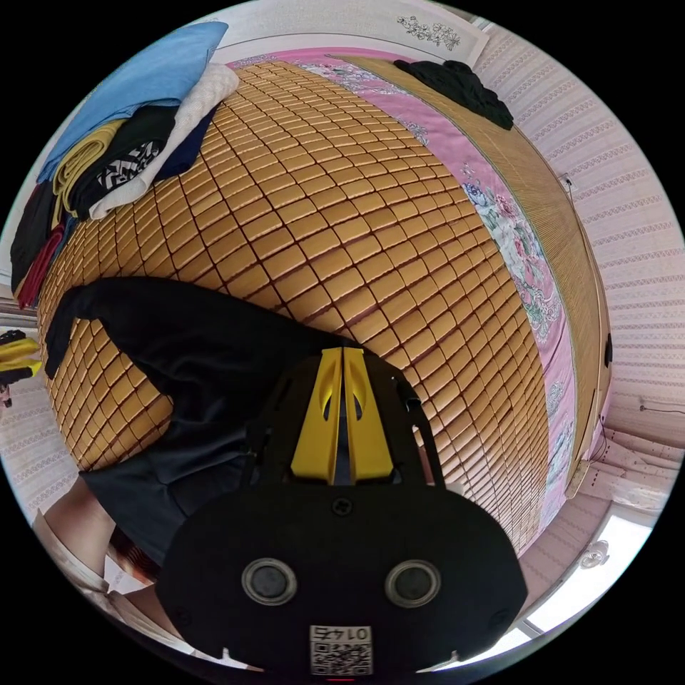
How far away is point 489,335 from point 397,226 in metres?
0.176

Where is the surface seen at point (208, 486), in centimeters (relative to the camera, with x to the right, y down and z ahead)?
(-13.3, 13.4, 14.1)

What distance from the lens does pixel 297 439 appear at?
6.7 cm

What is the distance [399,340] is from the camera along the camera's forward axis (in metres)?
0.190

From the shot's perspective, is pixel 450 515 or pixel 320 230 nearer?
pixel 450 515

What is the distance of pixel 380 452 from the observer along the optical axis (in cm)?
6.3

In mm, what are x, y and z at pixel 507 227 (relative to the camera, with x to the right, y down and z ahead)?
(282, -211, 239)

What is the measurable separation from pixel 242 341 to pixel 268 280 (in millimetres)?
57

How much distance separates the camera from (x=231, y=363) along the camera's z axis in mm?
150

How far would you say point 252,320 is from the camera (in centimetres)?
15.4

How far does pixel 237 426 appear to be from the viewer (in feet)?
0.489

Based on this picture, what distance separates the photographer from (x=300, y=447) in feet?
0.213

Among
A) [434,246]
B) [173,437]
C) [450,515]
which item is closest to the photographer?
[450,515]

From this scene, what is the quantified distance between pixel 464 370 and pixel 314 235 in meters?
0.218

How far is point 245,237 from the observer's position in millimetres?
156

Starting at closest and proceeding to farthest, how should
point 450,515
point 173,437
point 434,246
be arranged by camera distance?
point 450,515, point 173,437, point 434,246

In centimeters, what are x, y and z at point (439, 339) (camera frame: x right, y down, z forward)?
(10.1, -1.0, 20.0)

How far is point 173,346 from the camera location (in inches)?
5.36

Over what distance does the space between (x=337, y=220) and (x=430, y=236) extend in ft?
0.363

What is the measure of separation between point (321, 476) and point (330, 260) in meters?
0.168

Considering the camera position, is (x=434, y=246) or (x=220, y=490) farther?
(x=434, y=246)

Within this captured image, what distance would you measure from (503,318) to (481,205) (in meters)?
0.188

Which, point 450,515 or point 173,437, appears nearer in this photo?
point 450,515
